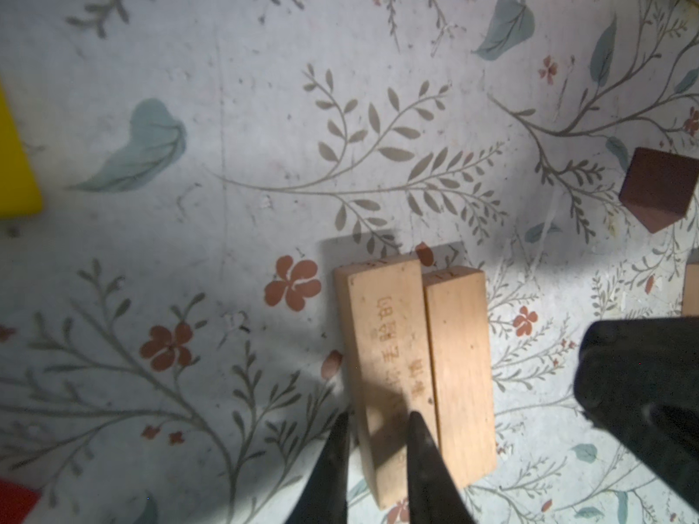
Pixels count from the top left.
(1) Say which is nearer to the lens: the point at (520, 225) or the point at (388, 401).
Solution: Pretty sure it's the point at (388, 401).
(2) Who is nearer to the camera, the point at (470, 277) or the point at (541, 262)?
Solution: The point at (470, 277) sits closer.
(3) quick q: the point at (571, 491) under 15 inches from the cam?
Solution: Yes
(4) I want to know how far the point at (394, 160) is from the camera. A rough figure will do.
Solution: It's about 4 inches away.
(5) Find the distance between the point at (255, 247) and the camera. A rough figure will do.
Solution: About 4 inches from the camera.
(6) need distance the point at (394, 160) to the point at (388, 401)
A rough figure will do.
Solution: Around 3 inches.
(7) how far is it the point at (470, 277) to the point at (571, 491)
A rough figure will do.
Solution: Roughly 6 inches.
